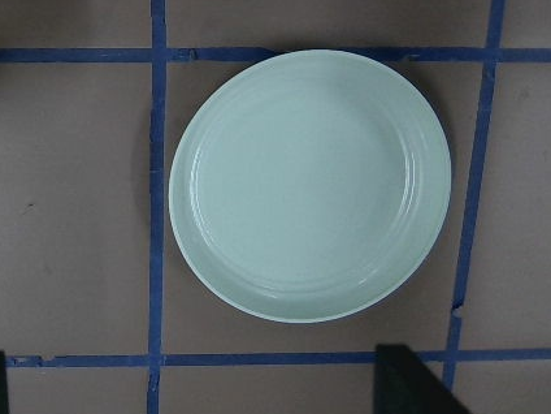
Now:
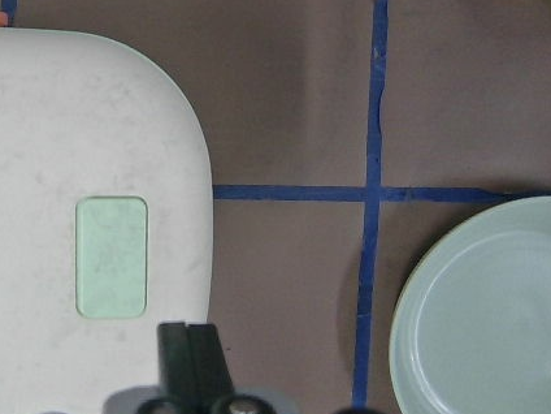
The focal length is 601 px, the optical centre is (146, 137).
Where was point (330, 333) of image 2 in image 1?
[125, 189]
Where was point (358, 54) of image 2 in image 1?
out of view
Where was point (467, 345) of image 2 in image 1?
[251, 197]
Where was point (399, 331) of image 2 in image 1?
[181, 183]
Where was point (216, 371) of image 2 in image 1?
on the gripper
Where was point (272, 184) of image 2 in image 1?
[60, 46]
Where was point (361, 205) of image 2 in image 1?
[149, 66]
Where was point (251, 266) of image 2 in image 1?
[46, 126]
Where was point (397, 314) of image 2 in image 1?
[176, 166]
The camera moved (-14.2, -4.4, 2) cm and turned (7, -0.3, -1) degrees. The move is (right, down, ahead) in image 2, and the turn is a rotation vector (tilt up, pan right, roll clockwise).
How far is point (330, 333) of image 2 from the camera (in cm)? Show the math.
In image 1: (125, 189)
Lens distortion: small
With the camera's turn undone = (125, 189) rotated by (-7, 0.3, 1) degrees = (126, 264)
Parallax in x = 126 - 330 = -204 px
Pixels from centre = 126 - 146 = -20 px
Depth = (focal length · move right - pixels from centre · move ahead) / parallax = (601 · (-14.2) - (-20) · 2) / (-204) = (-8534.2 - (-40)) / (-204) = -8494.2 / (-204) = 41.6 cm
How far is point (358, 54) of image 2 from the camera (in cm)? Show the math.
In image 1: out of view, so can't triangulate
Depth ≈ 39.7 cm
